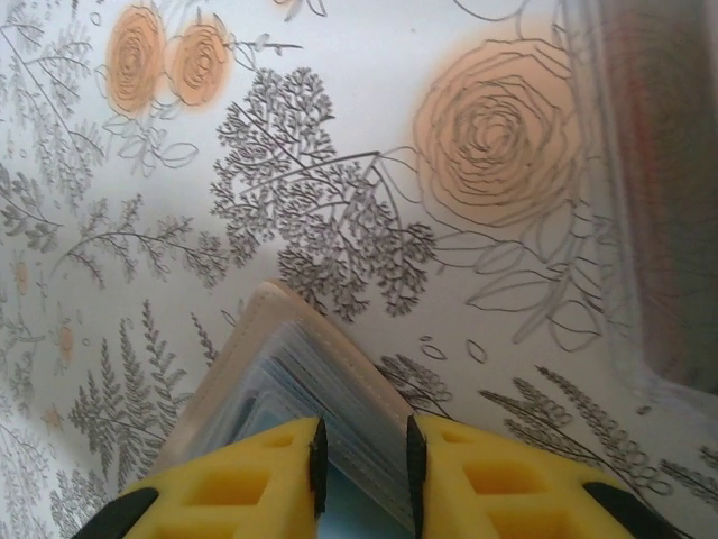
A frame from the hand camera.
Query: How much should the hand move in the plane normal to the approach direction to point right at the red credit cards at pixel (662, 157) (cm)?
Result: 5.1 cm right; 5.7 cm up.
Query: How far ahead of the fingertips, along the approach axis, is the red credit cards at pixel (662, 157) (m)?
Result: Around 0.007 m.
